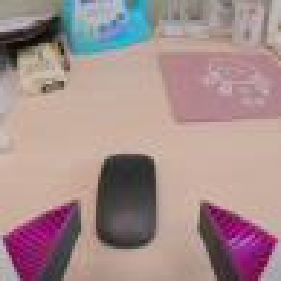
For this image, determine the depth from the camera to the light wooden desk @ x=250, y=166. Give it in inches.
About 11.3 inches.

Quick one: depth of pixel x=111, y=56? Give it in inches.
I'd say 19.1 inches.

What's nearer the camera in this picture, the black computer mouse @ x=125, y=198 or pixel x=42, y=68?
The black computer mouse @ x=125, y=198, it seems.

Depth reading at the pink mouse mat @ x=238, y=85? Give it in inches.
It's 16.0 inches away.

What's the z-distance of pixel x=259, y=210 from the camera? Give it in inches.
9.6 inches from the camera.

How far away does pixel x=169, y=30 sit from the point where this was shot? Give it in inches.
About 21.3 inches from the camera.

